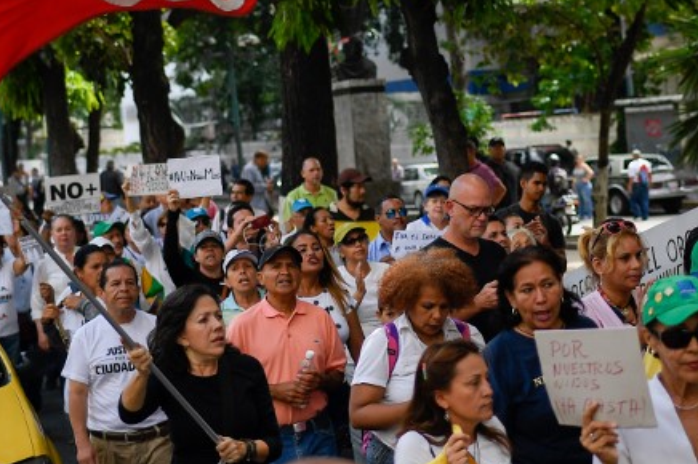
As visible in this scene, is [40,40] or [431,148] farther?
[431,148]

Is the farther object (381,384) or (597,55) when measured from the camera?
(597,55)

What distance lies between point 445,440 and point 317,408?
8.74 feet

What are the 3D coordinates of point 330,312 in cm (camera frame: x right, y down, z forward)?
(-9, 42, 830)

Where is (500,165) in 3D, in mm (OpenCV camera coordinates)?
(1454, -637, 15232)

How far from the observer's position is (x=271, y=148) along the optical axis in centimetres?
5884

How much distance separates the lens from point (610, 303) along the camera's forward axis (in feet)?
21.9

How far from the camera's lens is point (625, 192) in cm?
3606

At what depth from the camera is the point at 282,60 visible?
17157mm

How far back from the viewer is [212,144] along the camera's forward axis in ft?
215

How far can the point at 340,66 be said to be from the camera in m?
22.7

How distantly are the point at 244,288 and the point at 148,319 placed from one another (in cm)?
73

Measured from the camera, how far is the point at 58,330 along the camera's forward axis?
431 inches

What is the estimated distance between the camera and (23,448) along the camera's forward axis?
7709mm

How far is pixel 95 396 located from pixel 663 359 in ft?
12.9

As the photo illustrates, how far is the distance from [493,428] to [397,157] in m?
50.9

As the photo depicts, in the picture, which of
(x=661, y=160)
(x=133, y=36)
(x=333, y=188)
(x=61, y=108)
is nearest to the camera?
(x=333, y=188)

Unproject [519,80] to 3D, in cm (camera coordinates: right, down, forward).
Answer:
(356, -315, 3296)

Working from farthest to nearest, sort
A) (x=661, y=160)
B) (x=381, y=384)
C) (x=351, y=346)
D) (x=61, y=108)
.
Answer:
(x=661, y=160) → (x=61, y=108) → (x=351, y=346) → (x=381, y=384)

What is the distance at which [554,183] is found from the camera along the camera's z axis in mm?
33653

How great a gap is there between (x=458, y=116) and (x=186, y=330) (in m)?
7.73

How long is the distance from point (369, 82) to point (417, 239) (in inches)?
455

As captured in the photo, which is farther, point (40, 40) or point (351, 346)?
point (351, 346)
